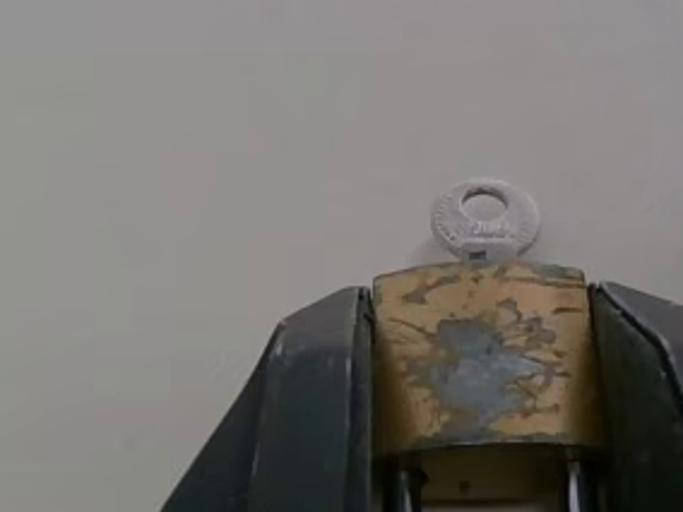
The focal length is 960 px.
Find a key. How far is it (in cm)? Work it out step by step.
Location: (484, 222)
Opposite edges: (431, 221), (539, 221)
Span in pixels = 539 - 431 = 108 px
Physical span ≈ 1.3 cm
Distance from the camera = focal length · physical span / span in pixels = 960 · 1.3 / 108 = 11.6 cm
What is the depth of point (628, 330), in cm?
8.4
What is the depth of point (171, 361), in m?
0.11
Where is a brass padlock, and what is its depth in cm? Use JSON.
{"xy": [484, 361], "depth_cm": 9.0}
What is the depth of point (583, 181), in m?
0.12
